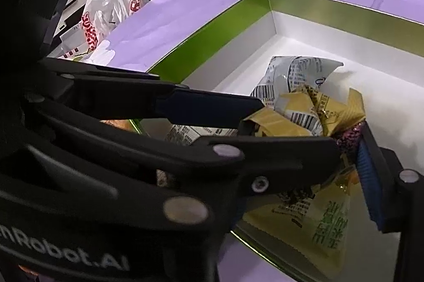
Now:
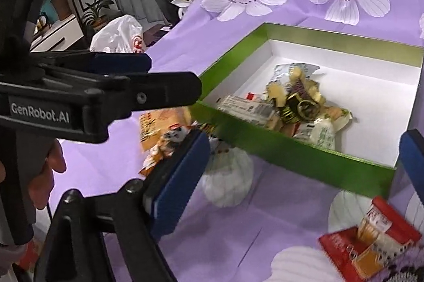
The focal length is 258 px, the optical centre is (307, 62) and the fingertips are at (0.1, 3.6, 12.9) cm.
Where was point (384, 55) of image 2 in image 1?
out of view
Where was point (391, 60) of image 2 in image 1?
out of view
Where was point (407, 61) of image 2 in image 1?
out of view
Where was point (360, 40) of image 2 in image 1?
[411, 28]
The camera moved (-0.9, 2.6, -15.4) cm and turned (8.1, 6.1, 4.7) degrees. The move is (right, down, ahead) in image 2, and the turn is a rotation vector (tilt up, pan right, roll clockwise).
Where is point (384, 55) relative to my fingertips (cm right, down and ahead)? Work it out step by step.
Match in image 1: out of view, so can't triangulate
Estimated depth ≈ 36.2 cm
Right of the camera ≈ 11.2 cm
Down from the camera ≈ -0.9 cm
Offset = (right, down, depth) - fingertips = (11.2, -0.9, 36.2) - (0.1, 3.6, 12.9) = (11.1, -4.5, 23.3) cm
Between the fingers? no
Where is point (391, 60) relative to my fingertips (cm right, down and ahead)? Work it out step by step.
Match in image 1: out of view, so can't triangulate
Estimated depth ≈ 36.1 cm
Right of the camera ≈ 12.2 cm
Down from the camera ≈ -0.3 cm
Offset = (right, down, depth) - fingertips = (12.2, -0.3, 36.1) - (0.1, 3.6, 12.9) = (12.1, -3.9, 23.2) cm
Between the fingers? no
